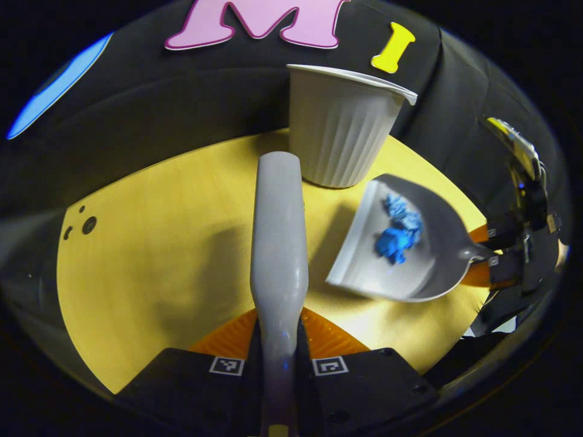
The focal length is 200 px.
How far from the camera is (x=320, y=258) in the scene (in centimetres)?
27.7

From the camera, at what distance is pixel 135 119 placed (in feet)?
0.787

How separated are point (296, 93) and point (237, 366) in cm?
36.2

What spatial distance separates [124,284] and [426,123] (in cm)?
98.6

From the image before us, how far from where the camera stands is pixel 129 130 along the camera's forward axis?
251 millimetres

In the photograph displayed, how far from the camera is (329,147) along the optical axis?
0.284 metres

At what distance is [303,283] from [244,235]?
0.660ft

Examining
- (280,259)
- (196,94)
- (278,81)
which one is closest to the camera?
(280,259)

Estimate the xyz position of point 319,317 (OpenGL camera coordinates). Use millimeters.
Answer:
(21, -80, -121)

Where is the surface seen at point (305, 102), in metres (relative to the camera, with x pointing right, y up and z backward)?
(0.024, 0.202, -0.248)

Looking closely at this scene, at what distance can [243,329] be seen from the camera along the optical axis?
0.337 feet

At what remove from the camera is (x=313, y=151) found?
12.03 inches

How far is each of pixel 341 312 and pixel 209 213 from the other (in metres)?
0.273

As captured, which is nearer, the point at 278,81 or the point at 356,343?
the point at 356,343

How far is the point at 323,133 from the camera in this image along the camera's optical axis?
0.873 ft

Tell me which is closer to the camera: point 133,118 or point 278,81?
point 133,118

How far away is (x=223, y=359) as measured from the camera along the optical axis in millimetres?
65

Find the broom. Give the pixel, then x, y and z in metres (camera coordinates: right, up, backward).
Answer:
(279, 243), at (-0.007, -0.017, -0.114)
